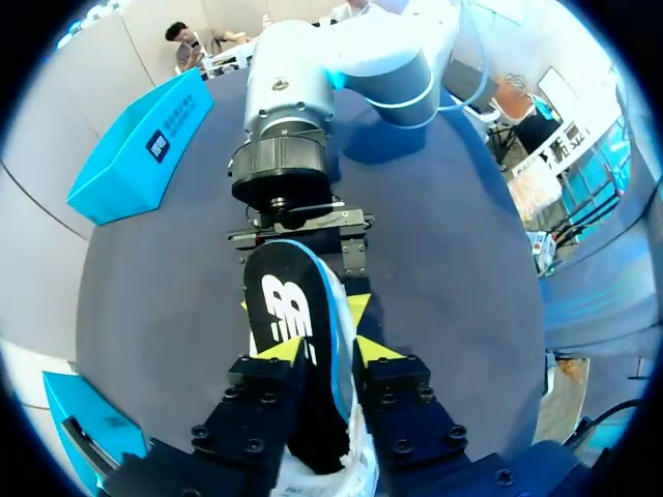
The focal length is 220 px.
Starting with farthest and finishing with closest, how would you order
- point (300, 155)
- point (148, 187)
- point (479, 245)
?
point (148, 187), point (479, 245), point (300, 155)

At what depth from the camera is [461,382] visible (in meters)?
0.190

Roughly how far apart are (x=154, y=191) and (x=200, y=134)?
0.186 m

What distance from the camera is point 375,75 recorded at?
0.536ft

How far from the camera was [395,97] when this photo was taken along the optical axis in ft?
0.647

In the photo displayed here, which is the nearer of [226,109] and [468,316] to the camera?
[468,316]

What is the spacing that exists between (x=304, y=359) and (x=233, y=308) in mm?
174

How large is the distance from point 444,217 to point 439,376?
204 millimetres

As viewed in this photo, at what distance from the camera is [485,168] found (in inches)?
11.89

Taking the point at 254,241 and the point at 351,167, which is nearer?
the point at 254,241

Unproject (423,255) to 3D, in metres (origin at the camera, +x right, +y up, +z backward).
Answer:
(0.114, -0.002, -0.251)

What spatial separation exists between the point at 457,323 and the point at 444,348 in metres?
0.033

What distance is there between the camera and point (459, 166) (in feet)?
0.996

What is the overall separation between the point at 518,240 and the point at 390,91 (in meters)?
0.285

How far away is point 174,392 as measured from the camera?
198mm

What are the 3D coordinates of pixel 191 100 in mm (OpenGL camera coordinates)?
(-331, 364, -348)

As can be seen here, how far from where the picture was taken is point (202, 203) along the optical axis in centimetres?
30.5

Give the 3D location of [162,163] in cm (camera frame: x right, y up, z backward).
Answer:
(-32.6, 17.6, -30.6)

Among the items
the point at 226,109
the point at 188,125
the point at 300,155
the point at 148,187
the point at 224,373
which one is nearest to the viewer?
the point at 300,155

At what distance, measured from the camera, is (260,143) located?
0.117 metres

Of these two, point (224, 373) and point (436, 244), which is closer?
point (224, 373)

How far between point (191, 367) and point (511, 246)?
47.9cm

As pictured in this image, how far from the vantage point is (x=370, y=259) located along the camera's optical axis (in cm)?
25.4
